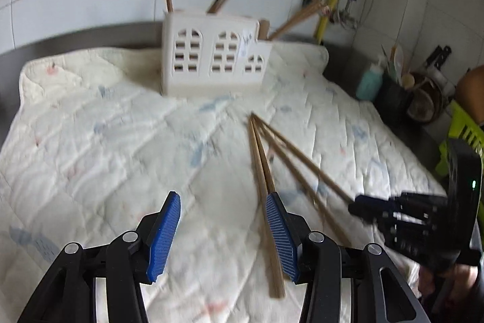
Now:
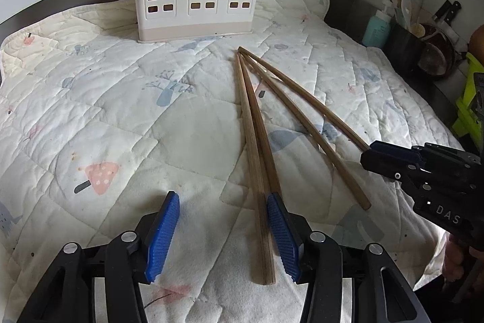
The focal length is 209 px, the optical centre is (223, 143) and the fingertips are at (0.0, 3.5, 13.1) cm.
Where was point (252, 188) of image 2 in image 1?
[266, 234]
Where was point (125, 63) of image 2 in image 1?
[154, 118]
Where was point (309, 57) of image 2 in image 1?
[309, 120]
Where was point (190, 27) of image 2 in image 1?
[209, 86]
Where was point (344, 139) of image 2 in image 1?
[334, 196]
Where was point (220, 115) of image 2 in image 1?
[242, 178]
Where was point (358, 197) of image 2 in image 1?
[342, 240]
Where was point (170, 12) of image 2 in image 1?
[193, 72]
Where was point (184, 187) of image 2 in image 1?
[219, 233]
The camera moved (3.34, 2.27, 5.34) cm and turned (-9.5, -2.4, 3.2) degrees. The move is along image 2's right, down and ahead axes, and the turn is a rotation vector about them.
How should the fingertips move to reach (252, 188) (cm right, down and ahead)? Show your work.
In image 1: (266, 234)
Lens distortion: too large to triangulate
Depth by eye ≈ 13.6 cm
Right of the camera = (x − centre x) × depth / focal length = (252 − 223) × 13.6 / 209 = 1.9 cm
Down from the camera = (y − centre y) × depth / focal length = (188 − 143) × 13.6 / 209 = 2.9 cm
Offset = (right, down, depth) − fingertips = (1.9, 2.9, 13.6) − (0.0, 3.5, 13.1) = (1.9, -0.6, 0.5) cm
Is that point where the fingertips would close? maybe
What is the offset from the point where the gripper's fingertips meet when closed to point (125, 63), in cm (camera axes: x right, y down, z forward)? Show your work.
In image 1: (154, 118)
Lens distortion: too large to triangulate
Depth by eye ≈ 22.9 cm
Right of the camera ≈ -12.5 cm
Down from the camera ≈ -10.2 cm
Offset = (right, down, depth) − fingertips = (-12.5, -10.2, 22.9) − (0.0, 3.5, 13.1) = (-12.5, -13.7, 9.8) cm
Is that point where the fingertips would close? no
